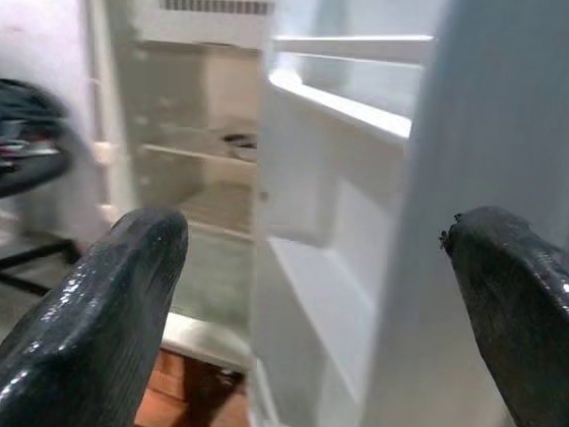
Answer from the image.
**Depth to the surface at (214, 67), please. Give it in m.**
Close to 0.966m.

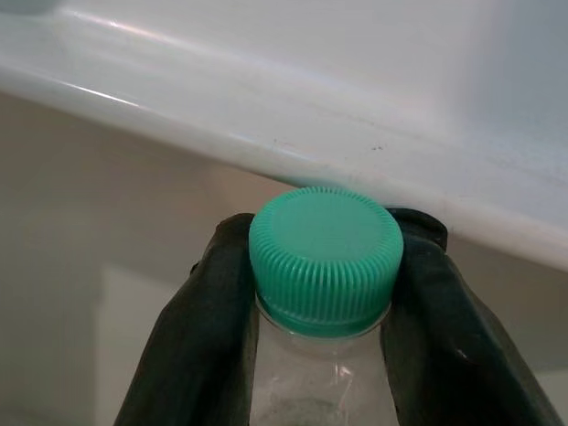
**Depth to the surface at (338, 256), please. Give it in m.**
Close to 0.068m.

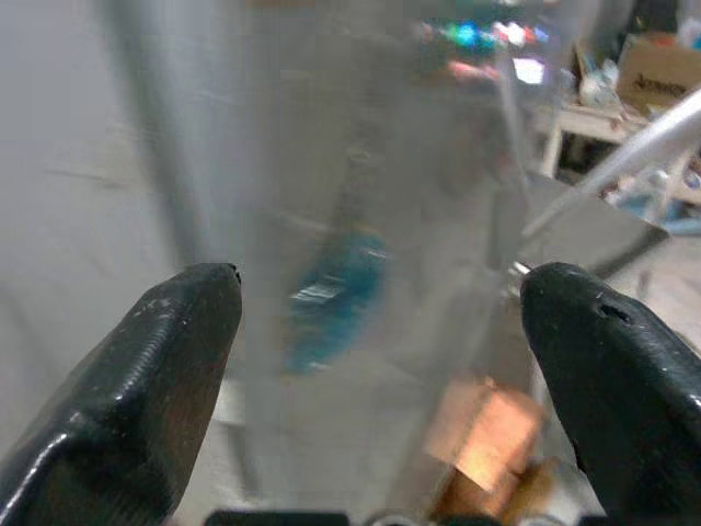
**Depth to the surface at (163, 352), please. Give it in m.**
Close to 0.065m.

